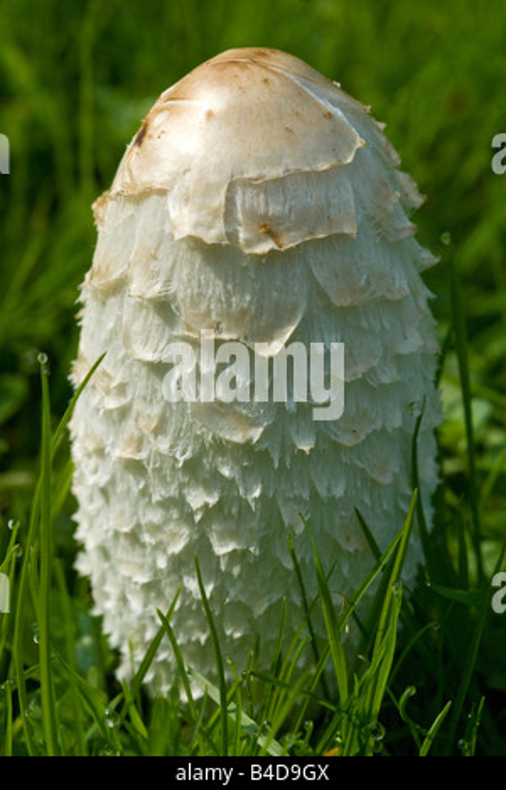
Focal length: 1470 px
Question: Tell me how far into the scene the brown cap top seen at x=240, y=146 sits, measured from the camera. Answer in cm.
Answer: Somewhere near 23.3 cm.

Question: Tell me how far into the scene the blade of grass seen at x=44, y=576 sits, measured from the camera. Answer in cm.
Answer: Somewhere near 22.9 cm.

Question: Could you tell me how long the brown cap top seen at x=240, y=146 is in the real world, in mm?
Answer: I make the brown cap top seen at x=240, y=146 about 45 mm.

